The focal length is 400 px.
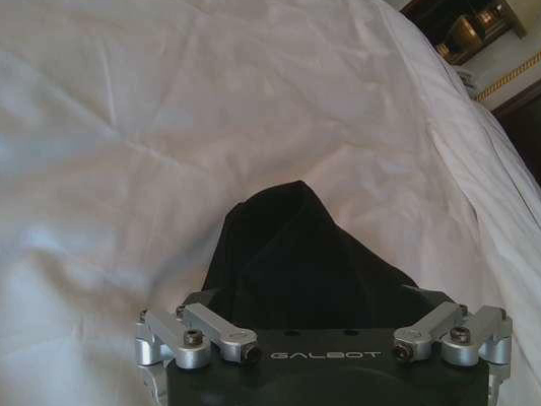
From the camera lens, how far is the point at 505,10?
2.103 metres

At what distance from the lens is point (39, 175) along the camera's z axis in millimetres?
209

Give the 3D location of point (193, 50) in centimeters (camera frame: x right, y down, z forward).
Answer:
(-6.7, -13.3, 35.1)

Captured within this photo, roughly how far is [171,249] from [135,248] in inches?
0.92

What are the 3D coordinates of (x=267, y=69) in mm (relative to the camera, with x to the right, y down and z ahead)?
(-3, -147, 442)

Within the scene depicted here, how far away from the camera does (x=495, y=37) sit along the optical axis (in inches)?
93.32

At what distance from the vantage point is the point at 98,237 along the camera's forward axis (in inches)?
8.48

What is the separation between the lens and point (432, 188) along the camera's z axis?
0.679 m

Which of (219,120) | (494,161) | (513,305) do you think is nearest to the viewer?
(219,120)

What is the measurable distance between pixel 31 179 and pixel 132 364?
105 millimetres

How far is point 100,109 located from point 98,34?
2.45 inches

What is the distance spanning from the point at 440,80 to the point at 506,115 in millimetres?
1169

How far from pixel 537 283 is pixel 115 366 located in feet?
2.305

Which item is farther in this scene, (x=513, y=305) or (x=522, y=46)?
(x=522, y=46)

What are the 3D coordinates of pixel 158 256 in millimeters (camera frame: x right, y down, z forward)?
(-65, 31, 237)

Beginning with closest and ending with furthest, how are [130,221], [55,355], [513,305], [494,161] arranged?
[55,355]
[130,221]
[513,305]
[494,161]

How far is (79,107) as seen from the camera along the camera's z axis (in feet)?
0.799

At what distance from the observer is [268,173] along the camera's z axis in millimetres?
355

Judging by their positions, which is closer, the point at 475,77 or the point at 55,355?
the point at 55,355

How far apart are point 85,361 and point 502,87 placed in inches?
98.92

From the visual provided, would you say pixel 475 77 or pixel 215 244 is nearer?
pixel 215 244

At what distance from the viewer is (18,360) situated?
16.7 centimetres

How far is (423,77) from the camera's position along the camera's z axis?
45.12 inches
